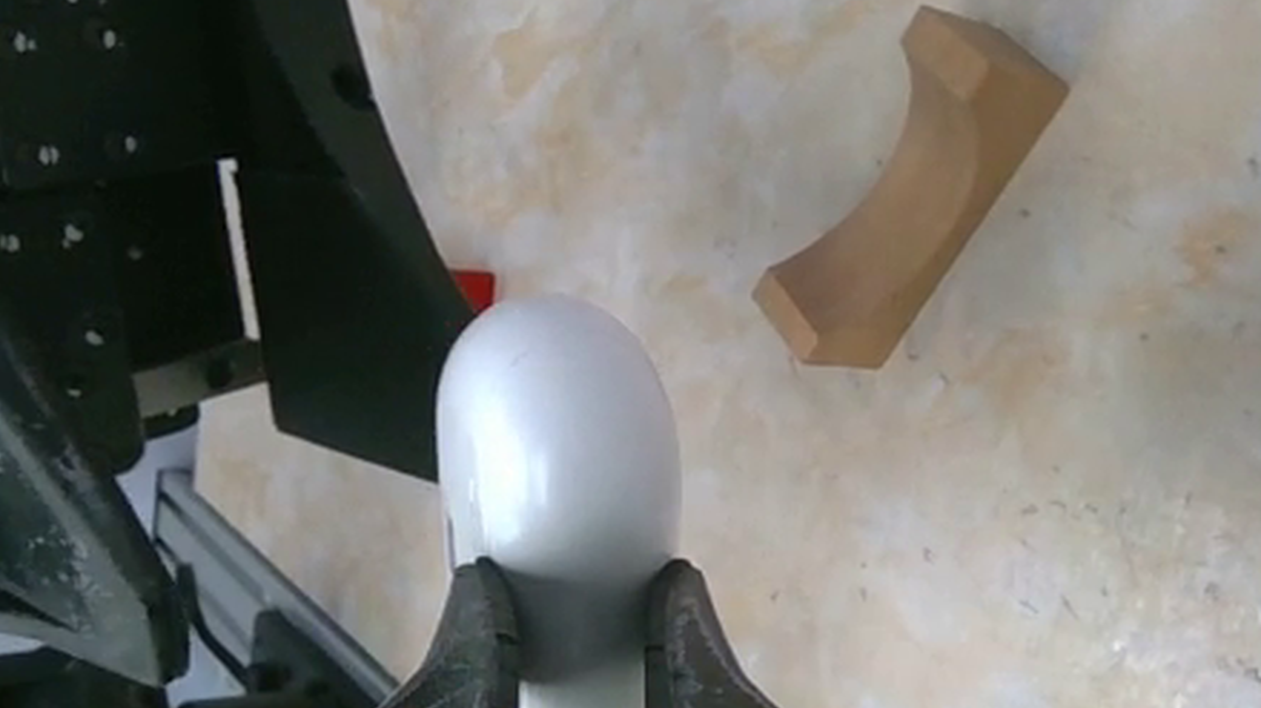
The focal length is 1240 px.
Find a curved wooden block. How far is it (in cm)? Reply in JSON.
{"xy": [841, 296], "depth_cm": 27.5}
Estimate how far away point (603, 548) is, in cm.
13.4
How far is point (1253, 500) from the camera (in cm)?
21.7
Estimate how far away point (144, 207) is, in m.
0.222
